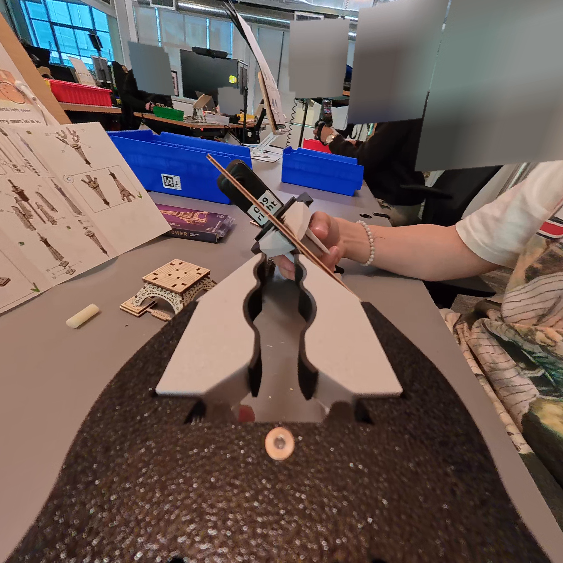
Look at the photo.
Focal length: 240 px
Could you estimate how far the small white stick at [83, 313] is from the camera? 22.2 centimetres
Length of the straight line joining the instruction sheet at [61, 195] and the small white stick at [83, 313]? 15.7 centimetres
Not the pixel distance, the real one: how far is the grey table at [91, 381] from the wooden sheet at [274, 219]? 18.5 centimetres
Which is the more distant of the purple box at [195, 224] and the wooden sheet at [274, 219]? The purple box
